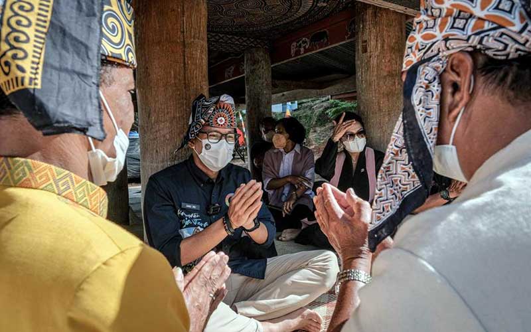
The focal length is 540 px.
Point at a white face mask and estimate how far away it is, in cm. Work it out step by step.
Position in the image: (103, 161)
Endpoints: (103, 94), (103, 184)
Span in pixels = 184 − 94 = 90 px
True span ≈ 16.6 cm
Distance = focal length × true span / span in pixels = 540 × 16.6 / 90 = 99.6 cm
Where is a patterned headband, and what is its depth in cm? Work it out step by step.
Position in the image: (210, 115)
Endpoints: (177, 149), (233, 101)
Span in pixels = √((233 − 177)² + (149 − 101)²) = 74 px
True span ≈ 24.7 cm
Distance = focal length × true span / span in pixels = 540 × 24.7 / 74 = 180.2 cm
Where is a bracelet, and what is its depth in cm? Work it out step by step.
Position in the image: (352, 277)
Endpoints: (336, 281), (370, 274)
Span in pixels = √((370 − 336)² + (281 − 274)²) = 35 px
True span ≈ 7.0 cm
Distance = focal length × true span / span in pixels = 540 × 7.0 / 35 = 108.0 cm
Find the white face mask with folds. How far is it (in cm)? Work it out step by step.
Position in the image: (451, 152)
Endpoints: (445, 176), (470, 76)
Span in pixels = √((470 − 445)² + (176 − 76)²) = 103 px
True span ≈ 17.8 cm
Distance = focal length × true span / span in pixels = 540 × 17.8 / 103 = 93.3 cm
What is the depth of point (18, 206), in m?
0.811
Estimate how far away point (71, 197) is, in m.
0.854
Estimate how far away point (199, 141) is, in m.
1.785
